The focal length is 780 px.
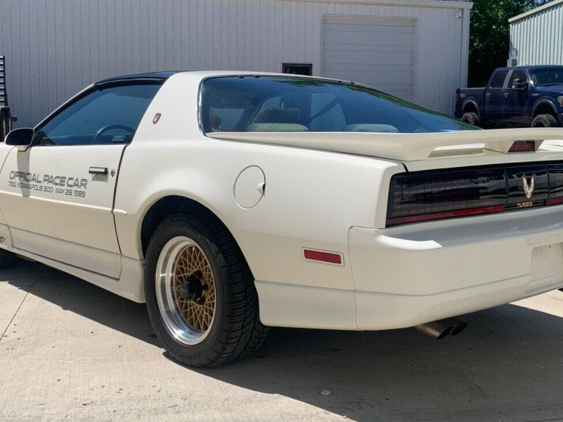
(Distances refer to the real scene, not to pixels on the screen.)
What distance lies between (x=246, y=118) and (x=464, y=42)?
18.6 meters

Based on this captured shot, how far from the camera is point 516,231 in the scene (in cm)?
333

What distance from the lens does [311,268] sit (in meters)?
3.21

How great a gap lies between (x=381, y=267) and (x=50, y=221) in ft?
7.83

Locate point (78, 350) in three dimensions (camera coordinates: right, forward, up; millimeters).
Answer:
(-1051, 4070, -723)

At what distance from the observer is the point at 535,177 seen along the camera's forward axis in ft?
11.6

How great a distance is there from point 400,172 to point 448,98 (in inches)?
753

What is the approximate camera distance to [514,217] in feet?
11.2

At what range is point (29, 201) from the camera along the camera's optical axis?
189 inches

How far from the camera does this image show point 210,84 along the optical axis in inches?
162

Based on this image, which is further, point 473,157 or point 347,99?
point 347,99

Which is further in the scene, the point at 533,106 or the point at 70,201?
the point at 533,106

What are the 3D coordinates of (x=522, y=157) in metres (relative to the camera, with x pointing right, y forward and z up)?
(1.08, 3.48, 0.24)

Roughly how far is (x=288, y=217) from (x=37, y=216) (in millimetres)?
2132

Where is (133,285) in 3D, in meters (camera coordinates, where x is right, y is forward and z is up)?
(-0.77, 4.07, -0.39)

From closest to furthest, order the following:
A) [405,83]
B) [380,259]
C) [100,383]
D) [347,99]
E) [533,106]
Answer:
[380,259], [100,383], [347,99], [533,106], [405,83]

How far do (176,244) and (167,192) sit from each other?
270mm

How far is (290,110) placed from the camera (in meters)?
4.08

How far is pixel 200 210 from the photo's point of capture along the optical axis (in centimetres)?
366

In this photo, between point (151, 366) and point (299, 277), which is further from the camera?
point (151, 366)

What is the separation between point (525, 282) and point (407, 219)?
0.68m

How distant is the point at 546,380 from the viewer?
3.70 m

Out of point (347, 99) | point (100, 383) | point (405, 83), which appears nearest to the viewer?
point (100, 383)
